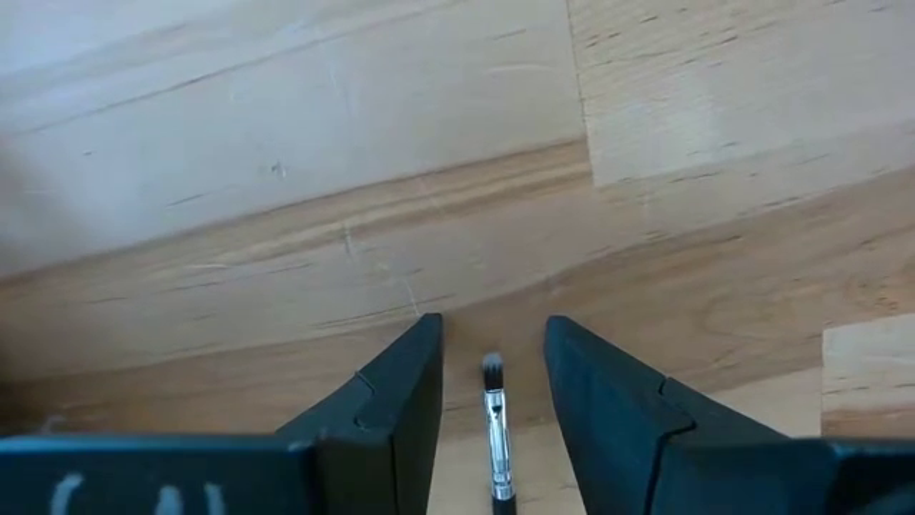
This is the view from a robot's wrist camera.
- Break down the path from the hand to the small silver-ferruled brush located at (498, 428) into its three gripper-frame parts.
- Estimate: 0.1 cm left, 1.8 cm down and 0.8 cm back.
